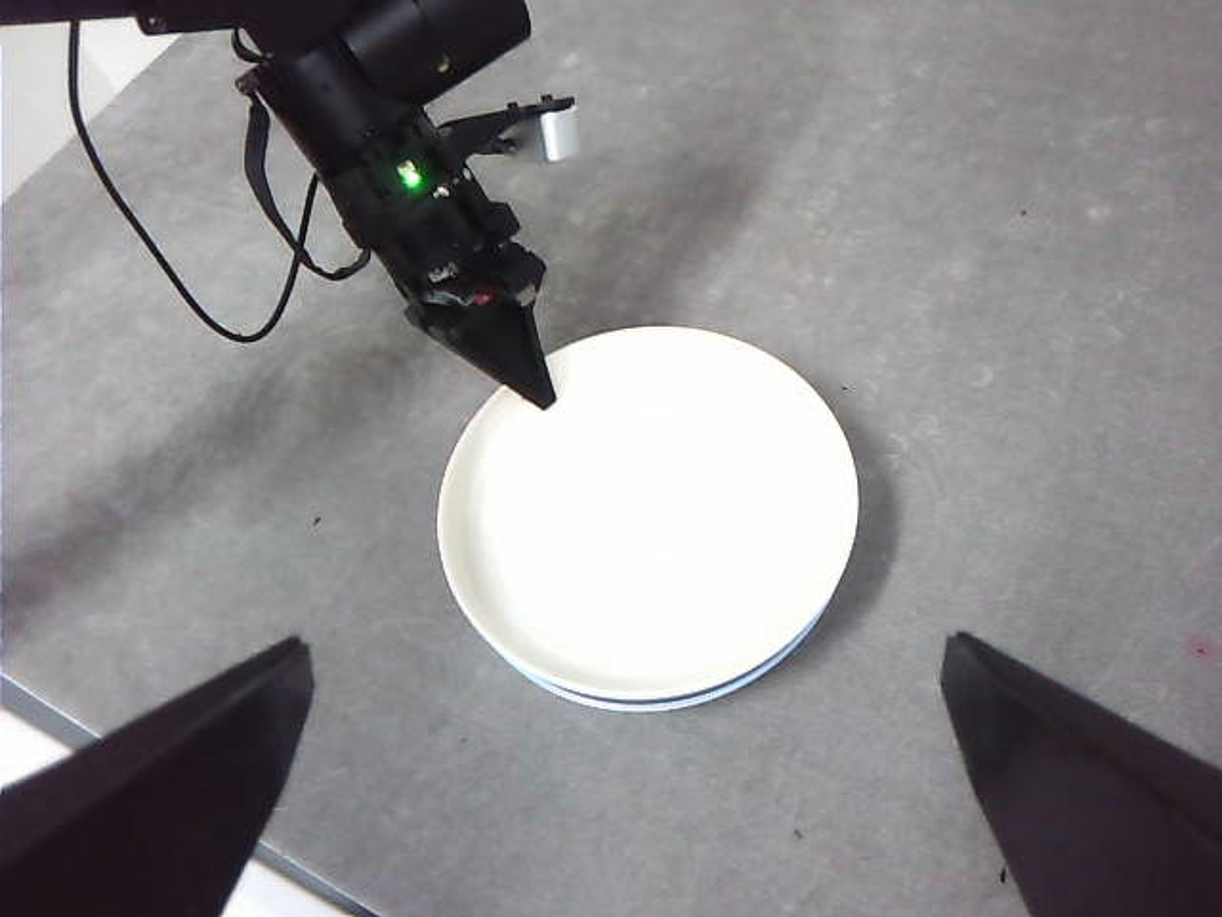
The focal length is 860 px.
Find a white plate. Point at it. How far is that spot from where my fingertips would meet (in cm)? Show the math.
Where the fingertips would meet: at (633, 662), depth ≈ 12.3 cm
White plate: at (646, 533), depth ≈ 44.1 cm
Ahead = object depth - fingertip depth = 44.1 - 12.3 = 31.8 cm
Right of the fingertips ≈ 0.9 cm
Down from the fingertips ≈ 1.1 cm
Total distance = √(ahead² + right² + down²) = √(31.8² + 0.9² + 1.1²) = 31.8 cm
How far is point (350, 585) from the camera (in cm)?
47.5
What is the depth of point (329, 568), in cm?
48.4
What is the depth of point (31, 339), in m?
0.644
